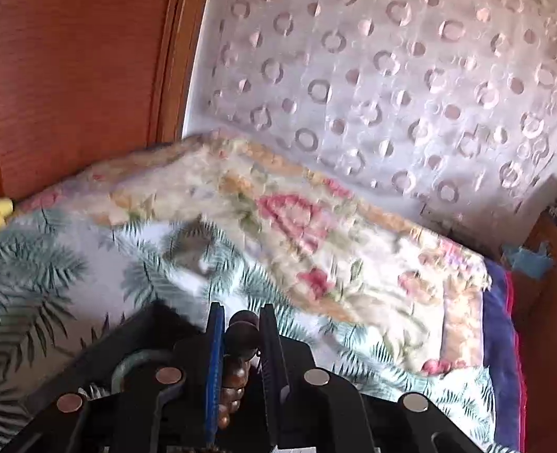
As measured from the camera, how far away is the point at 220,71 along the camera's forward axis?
1.974 m

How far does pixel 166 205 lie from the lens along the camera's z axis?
2.805 feet

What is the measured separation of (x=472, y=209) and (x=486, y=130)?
48.4 cm

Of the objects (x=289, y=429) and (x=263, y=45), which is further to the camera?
(x=263, y=45)

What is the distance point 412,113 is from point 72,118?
1.686 m

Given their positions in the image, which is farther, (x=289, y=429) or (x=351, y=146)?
(x=351, y=146)

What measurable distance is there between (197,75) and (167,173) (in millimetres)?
1413

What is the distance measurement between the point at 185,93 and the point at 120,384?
2.198 m

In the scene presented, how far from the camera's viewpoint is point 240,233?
2.891ft

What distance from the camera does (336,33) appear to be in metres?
1.615

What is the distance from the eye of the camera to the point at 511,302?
3.193 feet

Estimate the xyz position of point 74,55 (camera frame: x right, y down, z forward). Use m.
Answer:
(-0.576, -0.509, 0.699)

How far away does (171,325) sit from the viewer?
214 mm

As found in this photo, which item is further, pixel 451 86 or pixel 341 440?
pixel 451 86

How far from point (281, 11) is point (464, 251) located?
5.427 ft

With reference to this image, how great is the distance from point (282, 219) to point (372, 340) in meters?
0.485

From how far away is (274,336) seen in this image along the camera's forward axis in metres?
0.100

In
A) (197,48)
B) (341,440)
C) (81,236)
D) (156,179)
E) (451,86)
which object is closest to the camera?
(341,440)

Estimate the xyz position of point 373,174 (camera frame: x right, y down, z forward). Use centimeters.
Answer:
(59.4, -32.3, 192.4)

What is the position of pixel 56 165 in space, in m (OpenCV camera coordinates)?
(-0.690, -0.198, 0.823)

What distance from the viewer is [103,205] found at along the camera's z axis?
0.727 m

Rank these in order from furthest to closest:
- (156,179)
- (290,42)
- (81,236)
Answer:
(290,42) → (156,179) → (81,236)

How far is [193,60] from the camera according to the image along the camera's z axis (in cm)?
198.6
